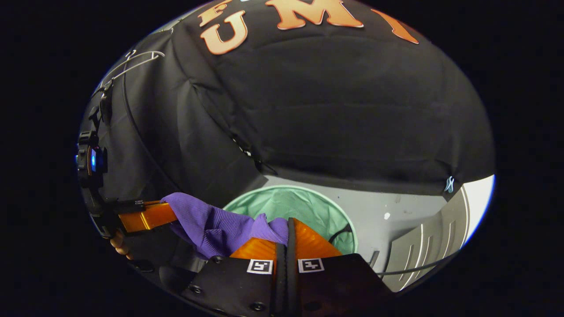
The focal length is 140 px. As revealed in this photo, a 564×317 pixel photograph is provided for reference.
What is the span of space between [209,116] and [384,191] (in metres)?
1.35

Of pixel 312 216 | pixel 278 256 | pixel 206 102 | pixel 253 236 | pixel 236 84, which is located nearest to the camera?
pixel 278 256

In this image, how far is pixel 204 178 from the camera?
862mm

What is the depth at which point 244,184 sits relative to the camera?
1.08 metres

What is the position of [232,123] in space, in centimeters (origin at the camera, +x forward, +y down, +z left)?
(87.7, -29.6, 34.4)

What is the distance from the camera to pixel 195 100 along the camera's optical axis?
27.03 inches

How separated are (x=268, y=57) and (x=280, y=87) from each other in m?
0.19

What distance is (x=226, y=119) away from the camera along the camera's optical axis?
0.85m

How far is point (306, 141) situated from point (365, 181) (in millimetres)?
551

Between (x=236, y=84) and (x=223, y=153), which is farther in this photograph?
(x=223, y=153)

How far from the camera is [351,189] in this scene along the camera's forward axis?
0.96 metres

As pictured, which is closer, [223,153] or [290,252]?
[290,252]

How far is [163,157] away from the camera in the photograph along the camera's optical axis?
0.66 meters

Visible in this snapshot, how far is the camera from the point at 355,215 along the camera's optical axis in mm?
793

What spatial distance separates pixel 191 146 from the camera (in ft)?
2.45

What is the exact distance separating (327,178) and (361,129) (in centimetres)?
52.7

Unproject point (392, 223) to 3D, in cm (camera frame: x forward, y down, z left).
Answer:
(61.5, 44.7, -69.9)

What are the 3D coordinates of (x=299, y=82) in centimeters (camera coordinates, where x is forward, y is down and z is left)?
(54.6, -40.9, -7.3)

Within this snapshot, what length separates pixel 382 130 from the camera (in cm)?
57.5

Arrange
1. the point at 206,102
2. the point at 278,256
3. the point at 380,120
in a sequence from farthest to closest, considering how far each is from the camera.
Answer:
the point at 206,102 → the point at 380,120 → the point at 278,256

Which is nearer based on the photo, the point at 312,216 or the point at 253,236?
the point at 253,236

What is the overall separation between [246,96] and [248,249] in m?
0.80

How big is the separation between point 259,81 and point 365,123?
577mm
